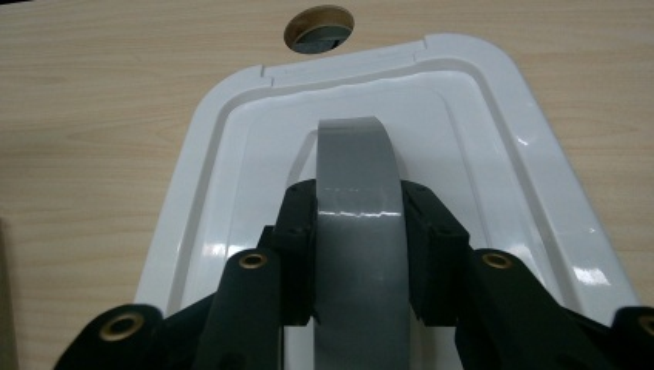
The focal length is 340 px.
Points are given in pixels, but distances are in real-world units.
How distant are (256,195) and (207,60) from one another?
124 mm

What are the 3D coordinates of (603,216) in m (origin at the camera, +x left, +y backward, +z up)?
(-0.118, -0.141, -0.014)

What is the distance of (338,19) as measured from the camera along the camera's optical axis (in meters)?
0.243

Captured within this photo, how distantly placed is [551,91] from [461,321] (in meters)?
0.156

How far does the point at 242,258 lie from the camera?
2.77 inches

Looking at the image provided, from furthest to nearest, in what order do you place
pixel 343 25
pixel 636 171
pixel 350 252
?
pixel 343 25
pixel 636 171
pixel 350 252

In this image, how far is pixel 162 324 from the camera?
0.197 feet

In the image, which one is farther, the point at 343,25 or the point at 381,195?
the point at 343,25

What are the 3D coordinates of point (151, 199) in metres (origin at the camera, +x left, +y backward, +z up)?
(0.101, -0.193, -0.009)

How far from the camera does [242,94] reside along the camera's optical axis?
0.209 m

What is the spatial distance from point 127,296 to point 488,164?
19.1 cm

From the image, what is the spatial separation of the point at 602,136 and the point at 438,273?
0.465ft

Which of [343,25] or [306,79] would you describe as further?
[343,25]

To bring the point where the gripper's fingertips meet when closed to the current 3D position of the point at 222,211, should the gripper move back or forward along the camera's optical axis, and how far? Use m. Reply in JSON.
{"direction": "forward", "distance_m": 0.065}

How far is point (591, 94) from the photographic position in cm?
16.9

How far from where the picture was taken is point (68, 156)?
0.224 m

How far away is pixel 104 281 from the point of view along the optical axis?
17.5cm

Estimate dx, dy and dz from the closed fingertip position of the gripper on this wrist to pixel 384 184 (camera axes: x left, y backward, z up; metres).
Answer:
(-0.007, 0.021, 0.007)

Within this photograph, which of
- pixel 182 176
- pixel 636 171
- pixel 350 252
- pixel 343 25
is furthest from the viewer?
pixel 343 25

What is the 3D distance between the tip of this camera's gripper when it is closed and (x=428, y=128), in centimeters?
8.6

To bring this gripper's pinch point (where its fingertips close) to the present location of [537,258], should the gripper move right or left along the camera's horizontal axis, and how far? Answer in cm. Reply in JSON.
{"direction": "right", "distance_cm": 6.5}

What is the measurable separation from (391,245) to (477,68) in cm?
14.1

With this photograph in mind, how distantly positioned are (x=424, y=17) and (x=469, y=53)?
0.051 meters

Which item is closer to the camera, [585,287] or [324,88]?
[585,287]

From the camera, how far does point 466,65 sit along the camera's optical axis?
18.4 cm

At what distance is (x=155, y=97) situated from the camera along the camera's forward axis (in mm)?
234

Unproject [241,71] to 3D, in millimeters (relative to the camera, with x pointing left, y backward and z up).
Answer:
(55, -218, 74)
